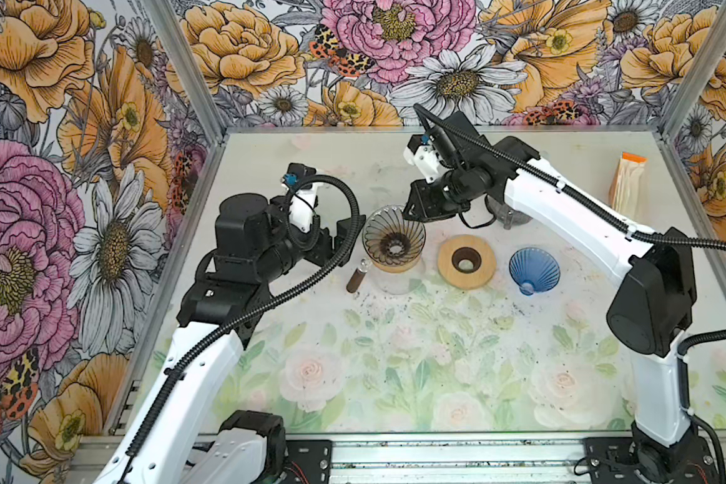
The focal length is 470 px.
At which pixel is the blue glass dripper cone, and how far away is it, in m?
(533, 270), 0.939 m
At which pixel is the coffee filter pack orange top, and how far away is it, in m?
(627, 186), 1.015 m
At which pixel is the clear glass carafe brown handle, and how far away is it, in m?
(403, 281), 0.962 m
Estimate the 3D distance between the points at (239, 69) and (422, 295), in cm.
68.8
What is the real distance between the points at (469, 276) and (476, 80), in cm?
48.3
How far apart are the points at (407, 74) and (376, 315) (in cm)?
56.7
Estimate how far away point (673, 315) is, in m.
0.534
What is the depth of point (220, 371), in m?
0.500
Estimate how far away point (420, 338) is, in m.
0.890
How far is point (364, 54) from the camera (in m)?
1.104
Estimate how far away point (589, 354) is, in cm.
87.5
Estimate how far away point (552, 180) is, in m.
0.588
